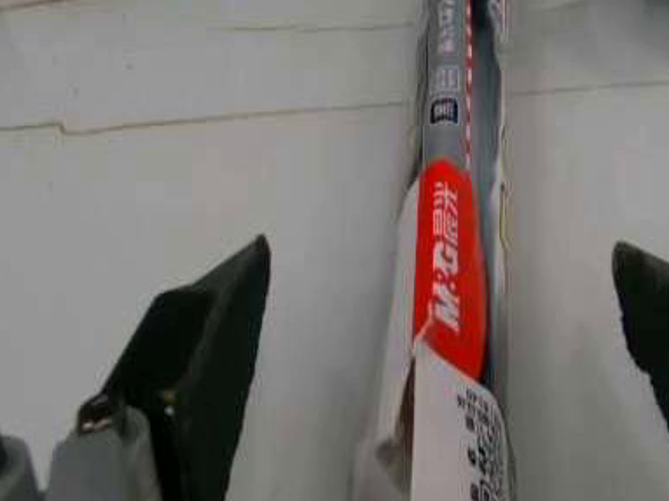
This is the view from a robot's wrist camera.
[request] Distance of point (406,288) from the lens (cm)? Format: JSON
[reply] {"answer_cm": 11}
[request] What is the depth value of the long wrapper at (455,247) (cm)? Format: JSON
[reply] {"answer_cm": 12}
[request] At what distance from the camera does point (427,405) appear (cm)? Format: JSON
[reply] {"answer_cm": 10}
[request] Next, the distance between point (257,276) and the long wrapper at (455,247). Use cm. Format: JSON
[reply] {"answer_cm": 4}
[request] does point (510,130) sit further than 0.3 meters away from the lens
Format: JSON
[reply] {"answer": false}
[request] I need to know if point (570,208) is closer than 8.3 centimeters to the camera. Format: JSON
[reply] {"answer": false}
